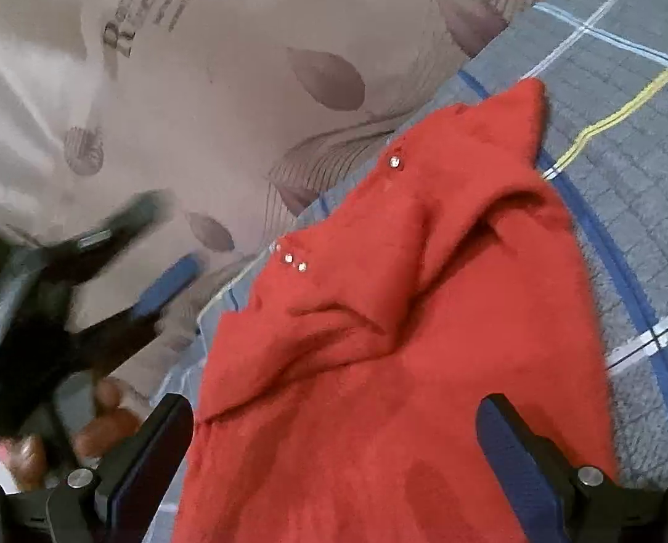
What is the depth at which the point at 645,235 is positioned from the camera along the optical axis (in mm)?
112

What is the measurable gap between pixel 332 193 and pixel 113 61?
301 millimetres

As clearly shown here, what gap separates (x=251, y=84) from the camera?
1.129 feet

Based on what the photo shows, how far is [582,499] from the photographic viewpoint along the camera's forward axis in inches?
2.29

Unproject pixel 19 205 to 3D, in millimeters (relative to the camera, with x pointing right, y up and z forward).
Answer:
(-527, 119, 473)

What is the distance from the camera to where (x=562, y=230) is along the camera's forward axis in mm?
145

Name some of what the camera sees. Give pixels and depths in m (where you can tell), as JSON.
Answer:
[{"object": "red garment", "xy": [399, 398]}, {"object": "leaf-patterned curtain", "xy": [214, 28], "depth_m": 0.297}]

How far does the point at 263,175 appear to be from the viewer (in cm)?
43.5

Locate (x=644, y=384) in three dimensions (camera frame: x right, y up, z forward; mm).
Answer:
(99, -34, 88)

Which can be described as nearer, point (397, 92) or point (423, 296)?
point (423, 296)

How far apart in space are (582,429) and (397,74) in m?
0.332

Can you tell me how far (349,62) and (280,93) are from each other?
76 millimetres

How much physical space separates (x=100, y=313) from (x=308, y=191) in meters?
0.500

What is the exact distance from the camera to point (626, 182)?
130mm

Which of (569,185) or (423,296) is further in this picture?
(423,296)

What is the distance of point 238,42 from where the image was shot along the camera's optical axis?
0.309 m

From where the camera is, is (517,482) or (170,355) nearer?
(517,482)

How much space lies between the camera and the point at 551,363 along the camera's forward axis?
0.122 meters
